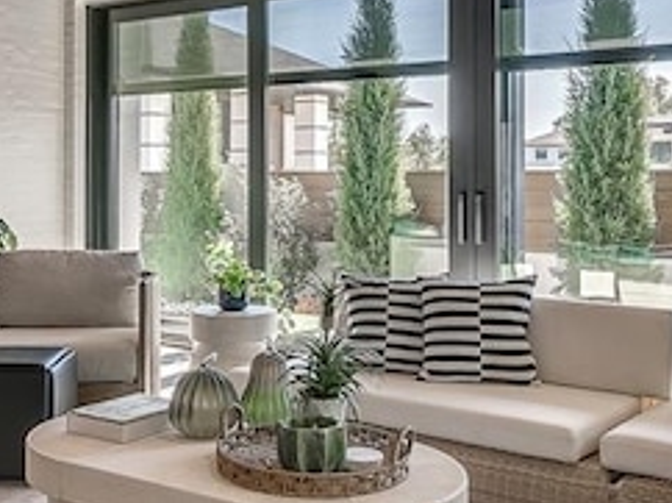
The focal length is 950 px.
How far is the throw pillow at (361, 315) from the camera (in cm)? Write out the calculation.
Edge pixels: (367, 277), (365, 365)
Actual span ≈ 38.3 cm
Span in the image = √((367 − 365)² + (365 − 277)²) = 88 px
Depth = focal length × actual span / span in the image = 950 × 38.3 / 88 = 413.5 cm
